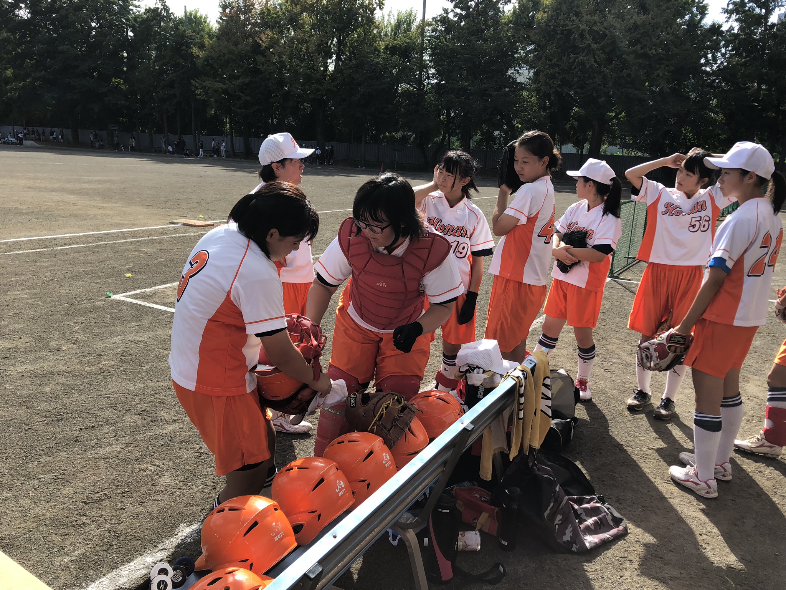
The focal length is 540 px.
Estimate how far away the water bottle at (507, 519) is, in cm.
302.1
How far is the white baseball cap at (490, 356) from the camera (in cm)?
325.2
